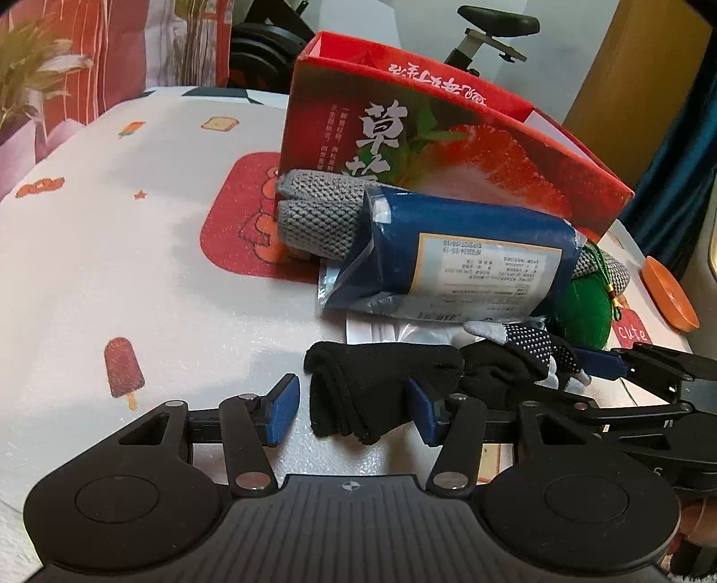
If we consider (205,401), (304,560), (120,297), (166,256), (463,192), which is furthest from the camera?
(463,192)

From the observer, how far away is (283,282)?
218mm

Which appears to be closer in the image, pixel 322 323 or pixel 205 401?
pixel 205 401

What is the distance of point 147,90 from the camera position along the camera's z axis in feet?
1.34

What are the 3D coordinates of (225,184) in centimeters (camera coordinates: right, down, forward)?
(-11.2, -10.5, 27.1)

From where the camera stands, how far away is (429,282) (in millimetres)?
162

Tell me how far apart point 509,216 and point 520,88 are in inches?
42.51

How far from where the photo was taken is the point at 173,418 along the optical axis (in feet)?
0.27

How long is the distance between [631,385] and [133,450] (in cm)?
37.7

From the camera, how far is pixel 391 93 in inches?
6.93

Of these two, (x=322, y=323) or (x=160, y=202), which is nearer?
(x=322, y=323)

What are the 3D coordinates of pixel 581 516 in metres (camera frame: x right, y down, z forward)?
(0.042, 0.039, 0.041)

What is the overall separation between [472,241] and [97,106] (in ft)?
1.67

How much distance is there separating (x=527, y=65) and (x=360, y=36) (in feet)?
1.87

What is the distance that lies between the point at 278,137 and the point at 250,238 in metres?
0.18

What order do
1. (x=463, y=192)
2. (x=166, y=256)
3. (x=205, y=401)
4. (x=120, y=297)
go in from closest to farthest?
(x=205, y=401), (x=120, y=297), (x=166, y=256), (x=463, y=192)

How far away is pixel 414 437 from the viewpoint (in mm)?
171

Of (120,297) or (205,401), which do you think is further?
(120,297)

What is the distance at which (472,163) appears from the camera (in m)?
0.21

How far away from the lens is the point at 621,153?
0.62 m

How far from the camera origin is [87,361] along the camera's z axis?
0.474 ft

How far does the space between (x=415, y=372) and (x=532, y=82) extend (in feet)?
3.65

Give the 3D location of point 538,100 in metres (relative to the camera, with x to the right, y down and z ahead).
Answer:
(0.568, -0.618, 0.767)
